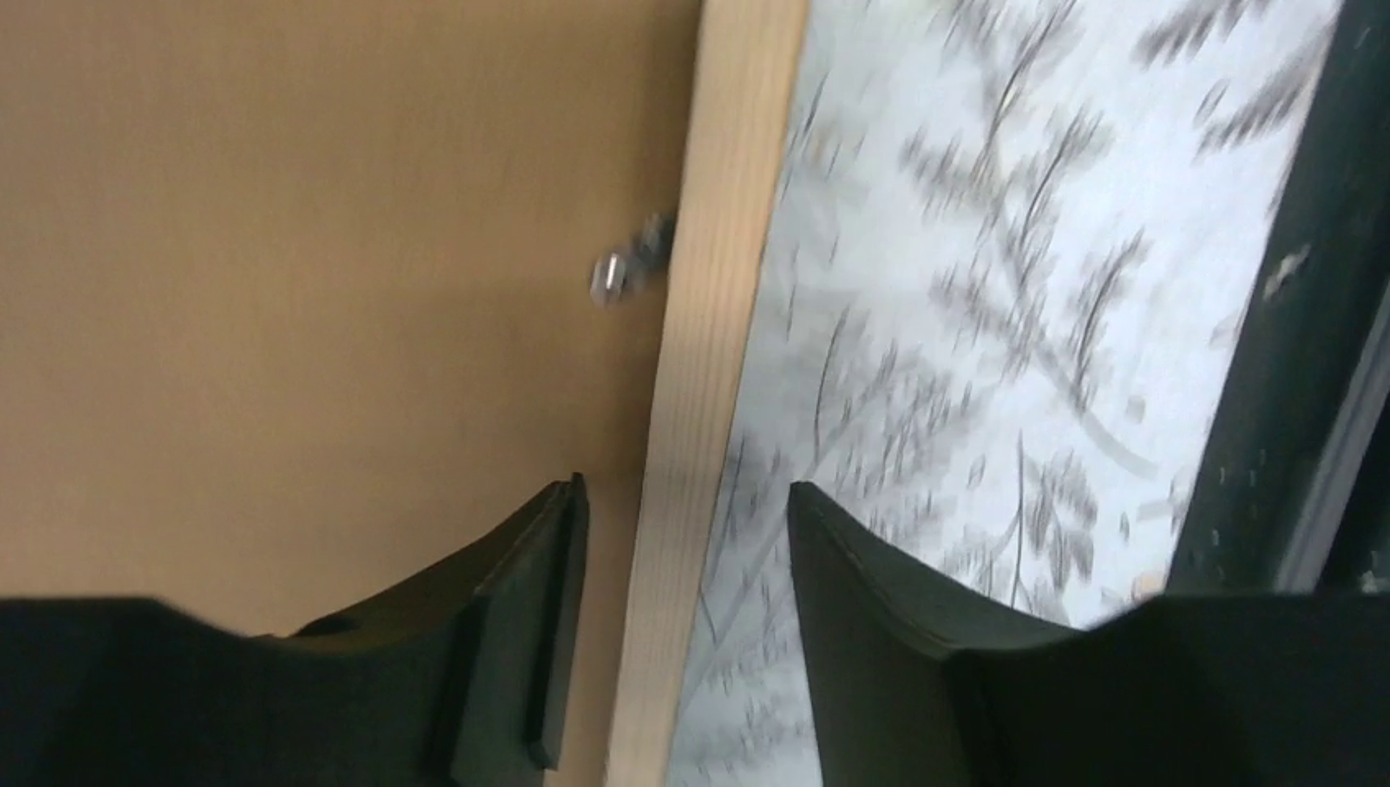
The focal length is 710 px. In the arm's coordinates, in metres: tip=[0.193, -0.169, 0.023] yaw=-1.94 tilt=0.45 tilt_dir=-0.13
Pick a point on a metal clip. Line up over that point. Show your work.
Metal clip: pixel (640, 261)
Spot straight below the gripper: (688, 489)
Offset right in the picture: about -0.009 m
Offset up in the picture: about 0.048 m
Picture right, in the arm's axes = (cos(yaw), sin(yaw)) = (cos(-1.94), sin(-1.94)) = (-0.361, -0.933)
Picture up, in the arm's axes = (-sin(yaw), cos(yaw)) = (0.933, -0.361)
Move = offset right * picture right + offset up * picture up = -0.009 * (-0.361, -0.933) + 0.048 * (0.933, -0.361) = (0.048, -0.009) m
Goal = tip + move = (0.193, -0.169) + (0.048, -0.009) = (0.241, -0.178) m
Distance to move = sqrt(0.048^2 + (-0.009)^2) = 0.049 m
Lined up to begin with (within 0.02 m)? 0.049 >= 0.02, so no
